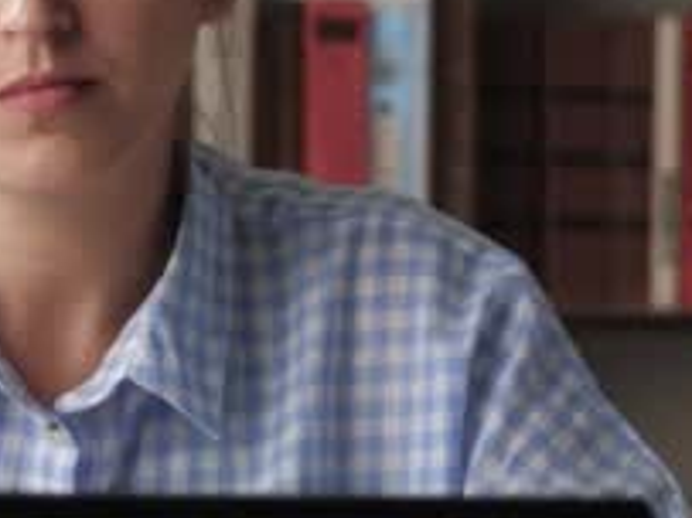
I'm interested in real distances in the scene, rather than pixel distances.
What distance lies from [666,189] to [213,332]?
1545mm

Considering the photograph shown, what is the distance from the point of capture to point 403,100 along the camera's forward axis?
2.88 metres

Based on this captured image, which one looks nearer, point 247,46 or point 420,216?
point 420,216

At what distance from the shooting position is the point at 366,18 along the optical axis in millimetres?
2882

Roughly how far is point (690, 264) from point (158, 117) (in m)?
1.65

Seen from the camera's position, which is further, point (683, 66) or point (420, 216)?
point (683, 66)

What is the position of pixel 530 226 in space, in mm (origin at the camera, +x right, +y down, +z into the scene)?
(197, -35, 2927)

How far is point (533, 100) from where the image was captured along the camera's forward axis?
9.58ft

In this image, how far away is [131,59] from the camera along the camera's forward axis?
131cm

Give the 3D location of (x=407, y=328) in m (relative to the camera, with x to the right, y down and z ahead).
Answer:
(0.03, 0.04, 1.47)

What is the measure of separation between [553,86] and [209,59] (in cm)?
40

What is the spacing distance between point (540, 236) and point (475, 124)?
5.5 inches

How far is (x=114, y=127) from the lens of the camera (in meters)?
1.31

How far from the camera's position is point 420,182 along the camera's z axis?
2846mm

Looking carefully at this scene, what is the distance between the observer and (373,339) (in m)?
1.47

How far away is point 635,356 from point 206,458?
1752 millimetres

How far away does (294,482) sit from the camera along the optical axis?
1431mm

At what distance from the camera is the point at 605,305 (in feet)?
9.60

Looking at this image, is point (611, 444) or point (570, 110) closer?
point (611, 444)

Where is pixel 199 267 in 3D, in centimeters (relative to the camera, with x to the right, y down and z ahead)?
(-8, 0, 144)

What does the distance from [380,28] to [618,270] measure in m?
0.36
